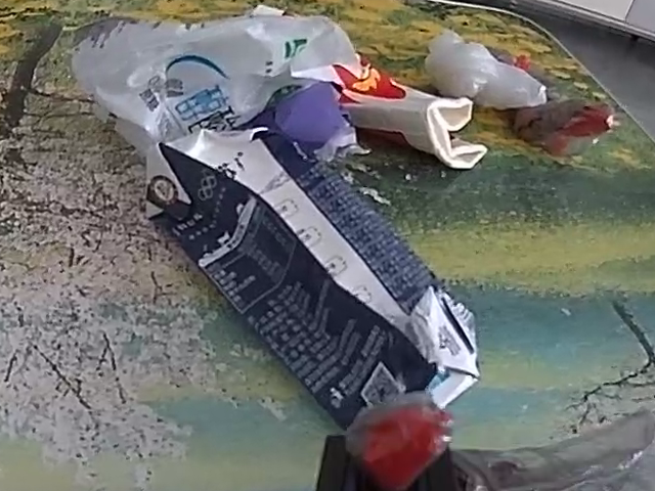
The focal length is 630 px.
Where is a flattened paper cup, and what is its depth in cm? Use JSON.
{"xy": [428, 118], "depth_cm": 26.2}
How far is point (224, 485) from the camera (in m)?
0.167
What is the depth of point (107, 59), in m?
0.206
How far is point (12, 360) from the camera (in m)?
0.173
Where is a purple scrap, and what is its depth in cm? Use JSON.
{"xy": [310, 113], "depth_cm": 24.4}
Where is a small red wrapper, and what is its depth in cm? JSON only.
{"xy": [397, 442], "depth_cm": 10.3}
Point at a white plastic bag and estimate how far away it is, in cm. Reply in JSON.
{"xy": [203, 77], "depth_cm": 21.4}
